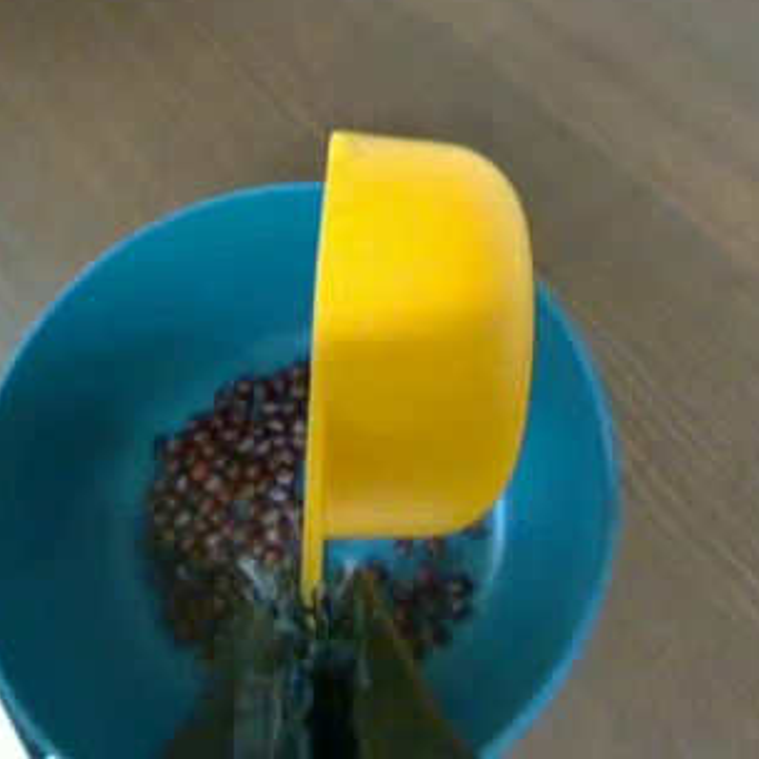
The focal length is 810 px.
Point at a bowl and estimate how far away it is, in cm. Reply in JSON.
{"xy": [180, 314], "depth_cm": 26.9}
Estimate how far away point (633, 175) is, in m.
0.347
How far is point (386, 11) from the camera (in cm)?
41.1
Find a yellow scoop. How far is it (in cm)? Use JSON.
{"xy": [424, 252], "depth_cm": 10.6}
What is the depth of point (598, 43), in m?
0.382
